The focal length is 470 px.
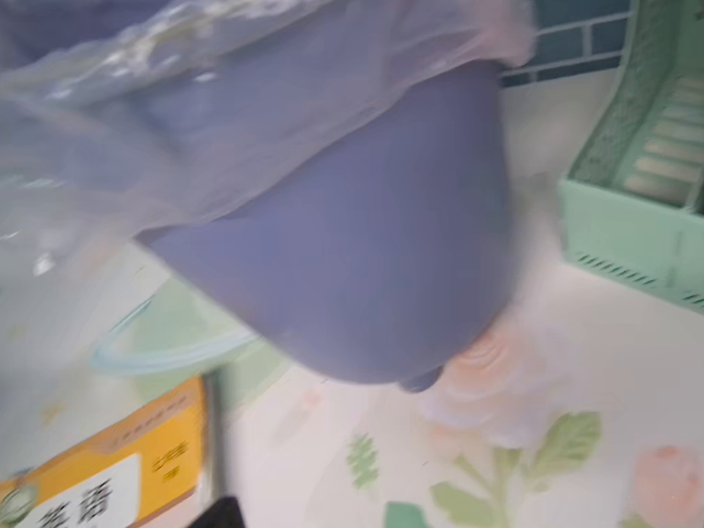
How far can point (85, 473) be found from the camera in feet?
1.434

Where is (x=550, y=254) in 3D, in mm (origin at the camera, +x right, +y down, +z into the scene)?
(167, -7, 366)

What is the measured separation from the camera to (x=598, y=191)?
0.277 meters

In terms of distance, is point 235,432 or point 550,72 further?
point 550,72

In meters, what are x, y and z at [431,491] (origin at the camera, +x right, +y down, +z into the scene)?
(0.055, 0.139, 0.310)

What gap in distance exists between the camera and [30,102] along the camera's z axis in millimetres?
143

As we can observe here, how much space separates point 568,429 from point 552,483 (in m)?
0.033

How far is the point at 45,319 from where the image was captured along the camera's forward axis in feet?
1.918

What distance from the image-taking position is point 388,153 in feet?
0.589

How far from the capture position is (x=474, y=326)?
0.992ft

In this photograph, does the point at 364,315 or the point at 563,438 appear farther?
the point at 563,438

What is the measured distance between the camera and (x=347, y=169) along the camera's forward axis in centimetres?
17.8

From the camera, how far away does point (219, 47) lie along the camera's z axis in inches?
5.06

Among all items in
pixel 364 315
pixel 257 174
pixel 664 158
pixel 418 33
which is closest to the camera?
pixel 418 33

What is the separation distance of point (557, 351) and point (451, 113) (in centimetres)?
21.2

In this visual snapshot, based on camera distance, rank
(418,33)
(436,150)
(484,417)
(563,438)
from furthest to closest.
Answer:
1. (484,417)
2. (563,438)
3. (436,150)
4. (418,33)

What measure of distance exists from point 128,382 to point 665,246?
0.460 m

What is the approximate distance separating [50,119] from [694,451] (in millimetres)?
339

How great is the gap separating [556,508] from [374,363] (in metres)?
0.139

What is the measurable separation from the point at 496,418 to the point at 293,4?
0.907 feet

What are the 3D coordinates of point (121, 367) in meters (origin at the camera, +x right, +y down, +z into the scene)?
(-0.200, 0.086, 0.495)

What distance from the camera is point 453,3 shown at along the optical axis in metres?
0.144

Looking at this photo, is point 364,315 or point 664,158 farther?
point 664,158
